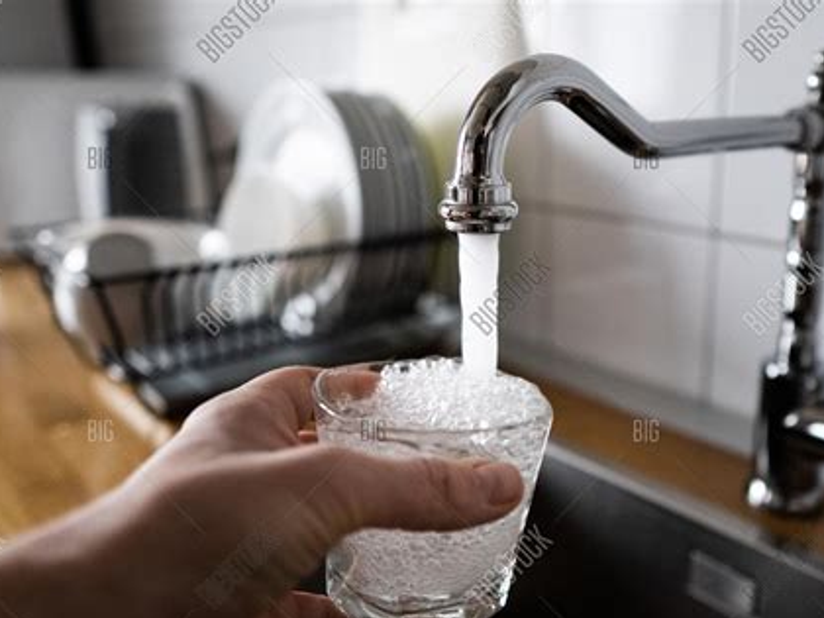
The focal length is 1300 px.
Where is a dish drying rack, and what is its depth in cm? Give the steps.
Position in the image: (256, 336)
Edge pixels: (67, 332), (452, 301)
Span in pixels = √((452 − 67)² + (332 − 301)²) = 386 px
Physical span ≈ 36.1 cm
Depth = focal length × physical span ÷ span in pixels = 1300 × 36.1 ÷ 386 = 121.6 cm
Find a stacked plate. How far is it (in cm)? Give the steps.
Position in the image: (330, 205)
Edge pixels: (314, 87), (338, 322)
Span in pixels = √((338 − 314)² + (322 − 87)²) = 236 px
Physical span ≈ 23.6 cm
Depth = focal length × physical span ÷ span in pixels = 1300 × 23.6 ÷ 236 = 130.0 cm
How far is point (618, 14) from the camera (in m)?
1.063
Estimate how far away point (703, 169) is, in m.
1.043
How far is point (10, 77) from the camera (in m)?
1.650
